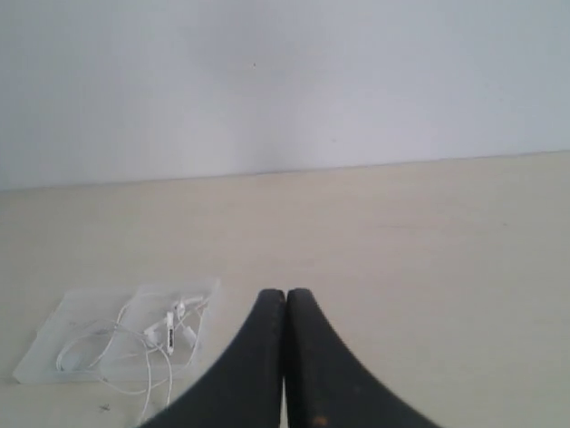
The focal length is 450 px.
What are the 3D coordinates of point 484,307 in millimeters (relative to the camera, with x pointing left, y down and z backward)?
(-180, 85, -412)

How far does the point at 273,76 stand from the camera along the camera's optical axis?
590mm

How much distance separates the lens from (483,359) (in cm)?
37.2

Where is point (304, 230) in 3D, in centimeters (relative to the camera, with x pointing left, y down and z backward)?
(-2.4, 2.1, -55.3)

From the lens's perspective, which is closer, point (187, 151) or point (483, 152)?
point (483, 152)

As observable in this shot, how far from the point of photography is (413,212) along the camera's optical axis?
54.0 cm

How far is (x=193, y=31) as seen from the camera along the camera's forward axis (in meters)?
0.573

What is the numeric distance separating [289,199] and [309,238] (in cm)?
9.5

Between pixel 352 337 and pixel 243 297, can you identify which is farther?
pixel 243 297

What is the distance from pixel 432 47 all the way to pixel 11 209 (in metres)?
0.704

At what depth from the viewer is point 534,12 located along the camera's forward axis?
48.3 centimetres

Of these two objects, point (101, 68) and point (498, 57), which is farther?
point (101, 68)

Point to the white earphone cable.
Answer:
[156, 336]

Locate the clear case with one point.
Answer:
(69, 328)

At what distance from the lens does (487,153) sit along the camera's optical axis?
1.960 ft

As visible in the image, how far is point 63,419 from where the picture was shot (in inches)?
15.94

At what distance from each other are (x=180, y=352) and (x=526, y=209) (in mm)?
404

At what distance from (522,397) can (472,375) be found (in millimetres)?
36

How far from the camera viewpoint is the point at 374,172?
0.629 m
